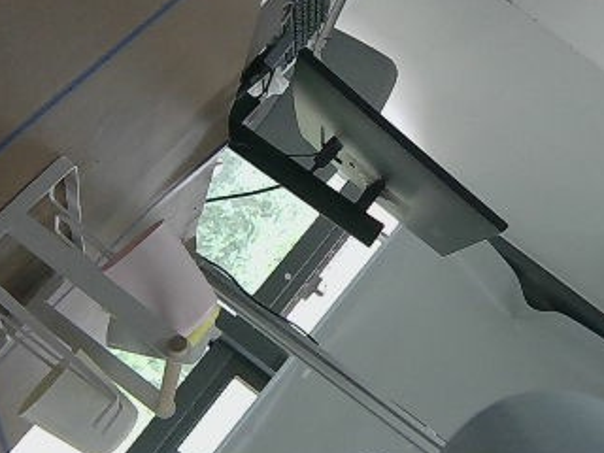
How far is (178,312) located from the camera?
713 mm

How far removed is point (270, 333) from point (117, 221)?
48.9cm

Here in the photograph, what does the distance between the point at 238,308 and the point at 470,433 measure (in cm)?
116.7

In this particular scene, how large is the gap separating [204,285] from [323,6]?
2.878ft

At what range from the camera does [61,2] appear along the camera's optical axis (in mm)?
541

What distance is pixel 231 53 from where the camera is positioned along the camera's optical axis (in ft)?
2.965

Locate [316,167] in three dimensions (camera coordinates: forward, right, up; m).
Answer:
(1.291, 0.021, 0.088)

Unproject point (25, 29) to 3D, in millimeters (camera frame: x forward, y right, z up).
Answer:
(527, -162, 116)

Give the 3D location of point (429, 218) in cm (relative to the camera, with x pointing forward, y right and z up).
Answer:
(120.2, 17.6, 1.2)

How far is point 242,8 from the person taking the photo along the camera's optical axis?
0.836 m

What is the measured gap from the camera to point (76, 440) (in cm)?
78.5

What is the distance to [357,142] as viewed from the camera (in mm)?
1123

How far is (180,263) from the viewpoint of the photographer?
0.723 m

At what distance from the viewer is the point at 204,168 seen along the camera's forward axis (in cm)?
114.1

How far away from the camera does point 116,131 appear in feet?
2.539

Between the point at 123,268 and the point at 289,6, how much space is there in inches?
23.67
